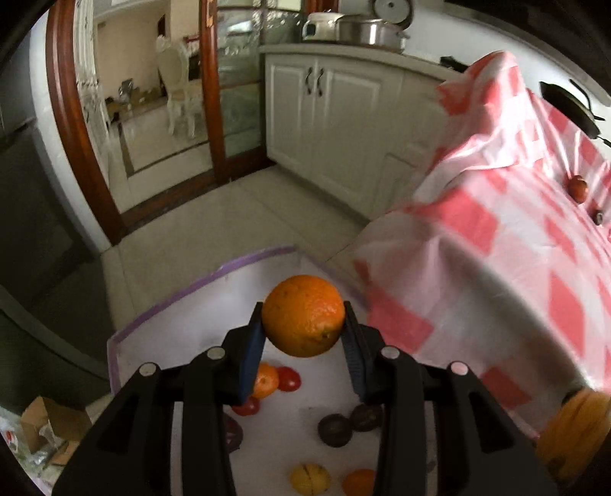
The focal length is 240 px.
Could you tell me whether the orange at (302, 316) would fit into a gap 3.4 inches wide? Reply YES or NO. YES
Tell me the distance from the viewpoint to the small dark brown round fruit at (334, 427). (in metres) 0.206 metres
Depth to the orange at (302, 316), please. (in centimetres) 9.8 centimetres
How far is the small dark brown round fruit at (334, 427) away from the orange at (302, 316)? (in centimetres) 20.3 centimetres
